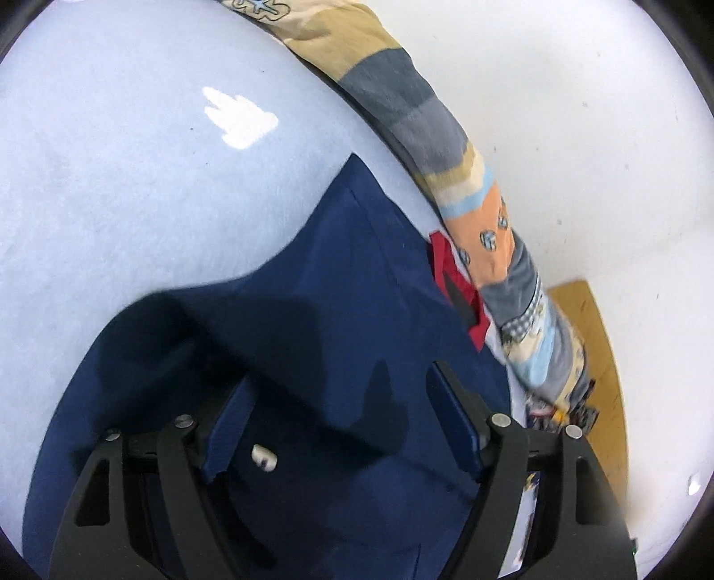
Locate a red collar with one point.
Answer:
(451, 277)

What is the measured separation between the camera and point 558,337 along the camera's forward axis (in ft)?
2.16

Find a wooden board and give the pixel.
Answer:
(594, 357)

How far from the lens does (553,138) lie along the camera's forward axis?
63.2 cm

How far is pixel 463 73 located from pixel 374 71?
0.54m

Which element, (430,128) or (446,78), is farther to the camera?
(446,78)

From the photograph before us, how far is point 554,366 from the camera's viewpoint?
0.63 m

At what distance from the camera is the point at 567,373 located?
624 mm

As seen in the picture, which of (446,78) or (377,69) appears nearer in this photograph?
(377,69)

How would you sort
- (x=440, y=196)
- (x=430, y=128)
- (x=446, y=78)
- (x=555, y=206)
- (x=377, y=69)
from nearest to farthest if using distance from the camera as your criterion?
(x=377, y=69), (x=430, y=128), (x=440, y=196), (x=446, y=78), (x=555, y=206)

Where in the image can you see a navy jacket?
(357,277)

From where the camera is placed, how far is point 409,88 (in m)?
0.35

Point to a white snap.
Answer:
[263,457]

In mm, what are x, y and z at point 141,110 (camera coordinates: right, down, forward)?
(-160, -142, 135)

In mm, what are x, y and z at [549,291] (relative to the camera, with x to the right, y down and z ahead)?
(1019, 3, 1098)

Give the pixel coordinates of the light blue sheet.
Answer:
(112, 201)

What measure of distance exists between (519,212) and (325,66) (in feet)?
3.07

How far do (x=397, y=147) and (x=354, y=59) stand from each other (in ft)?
0.52

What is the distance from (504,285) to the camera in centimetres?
50.6

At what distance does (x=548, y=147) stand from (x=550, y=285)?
73.1 cm

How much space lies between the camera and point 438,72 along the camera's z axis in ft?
2.00

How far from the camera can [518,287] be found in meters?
0.52
